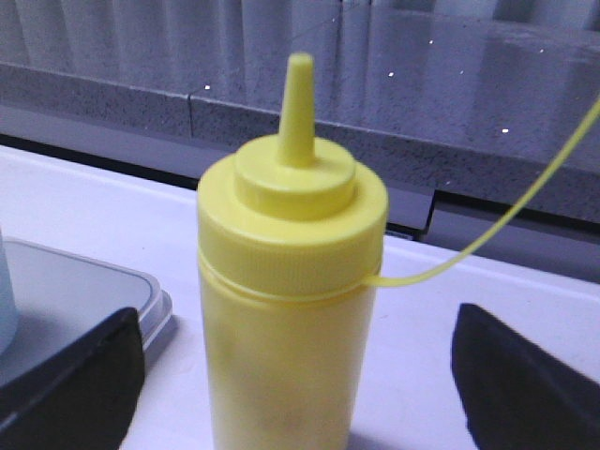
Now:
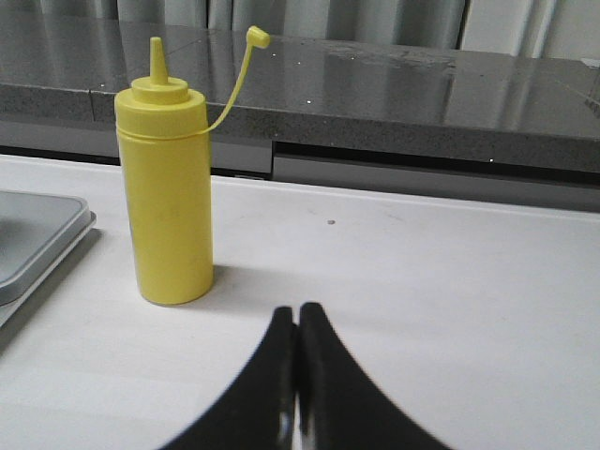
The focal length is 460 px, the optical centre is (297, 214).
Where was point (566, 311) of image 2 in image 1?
out of view
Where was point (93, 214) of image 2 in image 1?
[167, 300]
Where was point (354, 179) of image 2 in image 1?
[563, 258]
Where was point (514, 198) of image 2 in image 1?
out of view
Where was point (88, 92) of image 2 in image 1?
[187, 98]
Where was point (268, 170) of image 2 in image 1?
[422, 225]
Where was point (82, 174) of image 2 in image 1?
[170, 206]
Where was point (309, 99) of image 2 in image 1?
[505, 126]
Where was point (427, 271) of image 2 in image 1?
out of view
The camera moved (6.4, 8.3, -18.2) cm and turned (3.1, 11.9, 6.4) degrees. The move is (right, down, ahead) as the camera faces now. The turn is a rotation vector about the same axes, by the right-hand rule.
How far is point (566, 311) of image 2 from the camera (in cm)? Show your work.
Same point in image 1: out of view, so can't triangulate
Estimated depth ≈ 40.4 cm
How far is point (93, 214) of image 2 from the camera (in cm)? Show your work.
Same point in image 1: (167, 300)
Lens distortion: small
Corrected for the turn = (167, 300) rotated by (-3.1, -11.9, -6.4) degrees = (67, 356)
Disparity in y = 356 - 214 = 142 px
Pixels from centre = 356 - 214 = 142 px
Depth = (focal length · move down - pixels from centre · move ahead) / disparity = (460 · 8.3 - 142 · (-18.2)) / 142 = (3818 - (-2584.4)) / 142 = 6402.4 / 142 = 45.1 cm
